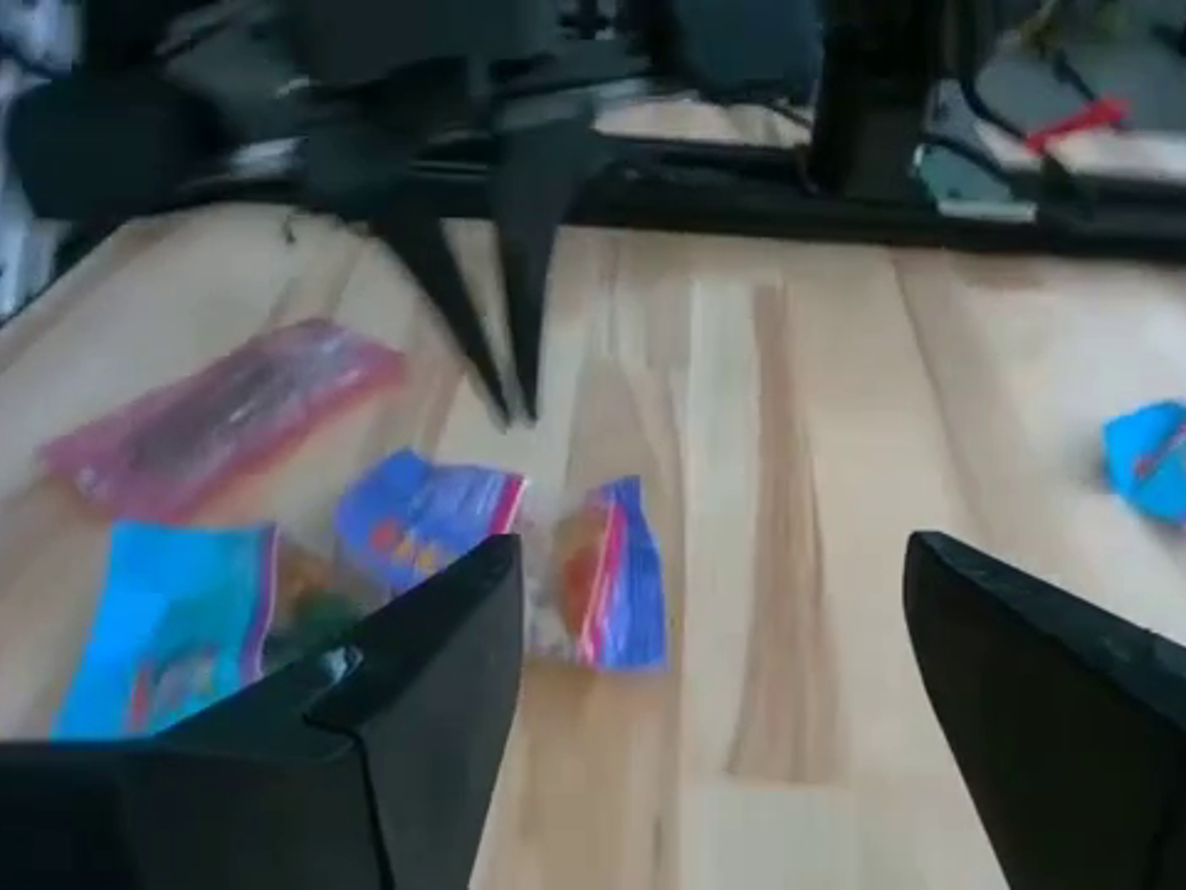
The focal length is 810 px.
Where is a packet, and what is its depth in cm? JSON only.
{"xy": [151, 458], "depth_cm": 25.9}
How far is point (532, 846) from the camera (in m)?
0.183
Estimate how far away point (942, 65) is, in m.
0.348
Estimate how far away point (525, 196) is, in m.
0.198
